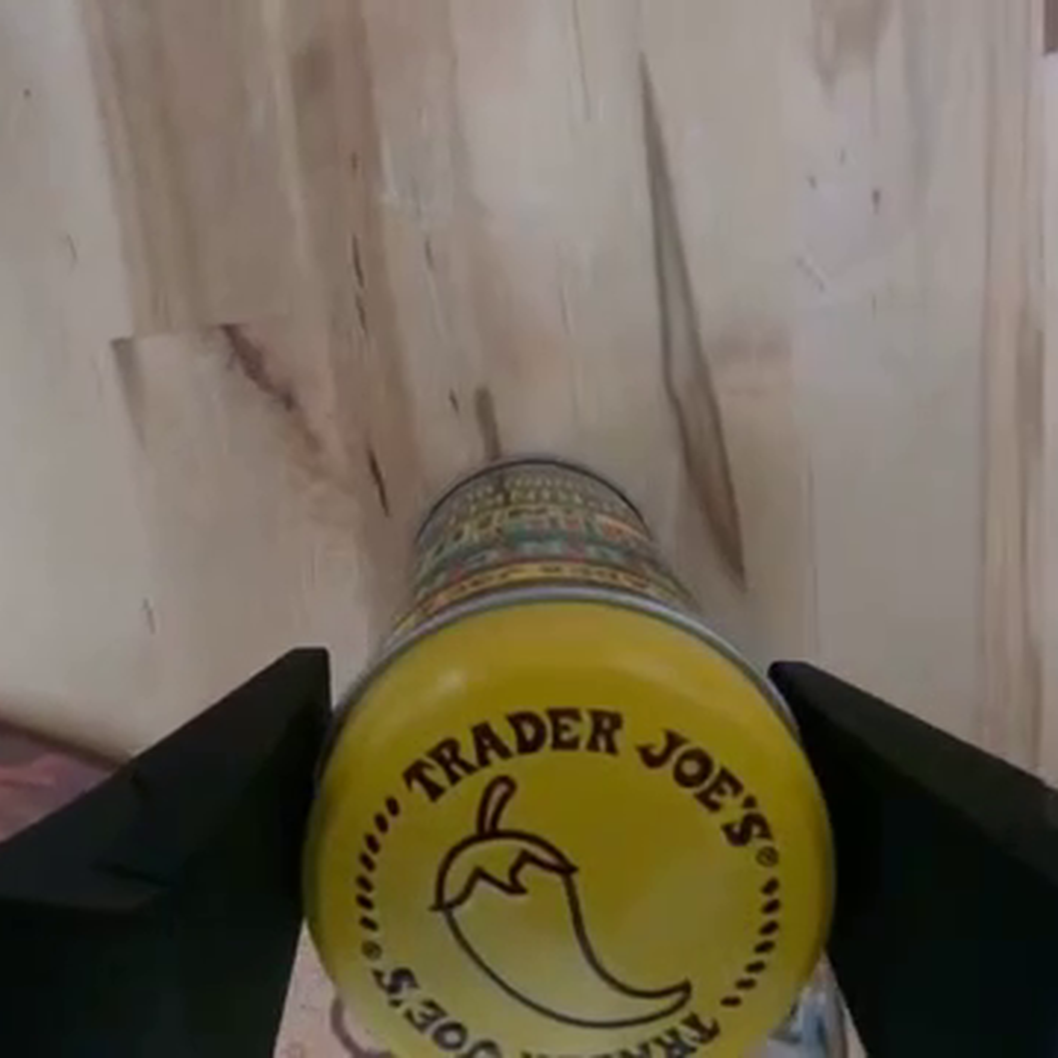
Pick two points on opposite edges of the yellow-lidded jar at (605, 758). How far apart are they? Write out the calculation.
True size ≈ 4.2 cm
Endpoints: (327, 758), (803, 758)
Apparent size = 803 − 327 = 476 px
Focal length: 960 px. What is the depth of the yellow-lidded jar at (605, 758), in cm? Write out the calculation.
Distance from the camera = focal length × true size / apparent size = 960 × 4.2 / 476 = 8.5 cm
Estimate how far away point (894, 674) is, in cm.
19.0
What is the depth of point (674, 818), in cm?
8.1
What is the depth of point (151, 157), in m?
0.18
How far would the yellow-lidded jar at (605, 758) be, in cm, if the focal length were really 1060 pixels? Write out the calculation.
Distance from the camera = focal length × true size / apparent size = 1060 × 4.2 / 476 = 9.4 cm
